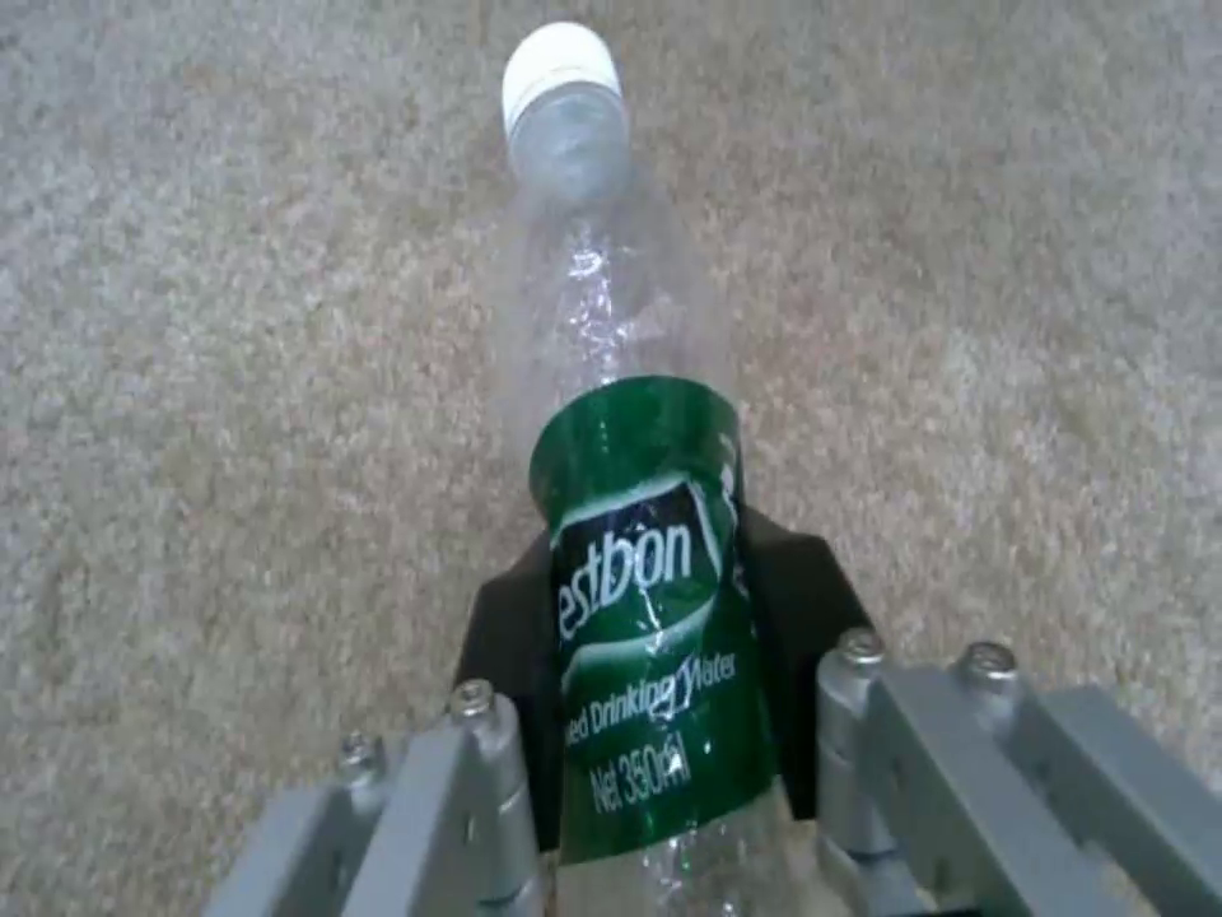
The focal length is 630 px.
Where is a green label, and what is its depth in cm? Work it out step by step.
Position in the image: (634, 466)
Endpoints: (556, 624), (750, 608)
Size in the image = sqrt((750 - 556)^2 + (624 - 608)^2) = 195 px
True size: about 3.1 cm
Depth = focal length * true size / size in the image = 630 * 3.1 / 195 = 10.0 cm
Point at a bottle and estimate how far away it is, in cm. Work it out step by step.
Position in the image: (612, 326)
Endpoints: (530, 485), (738, 460)
Size in the image = sqrt((738 - 530)^2 + (485 - 460)^2) = 209 px
True size: about 3.8 cm
Depth = focal length * true size / size in the image = 630 * 3.8 / 209 = 11.5 cm
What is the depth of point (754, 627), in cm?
10.0
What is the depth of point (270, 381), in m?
0.149
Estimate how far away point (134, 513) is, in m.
0.134
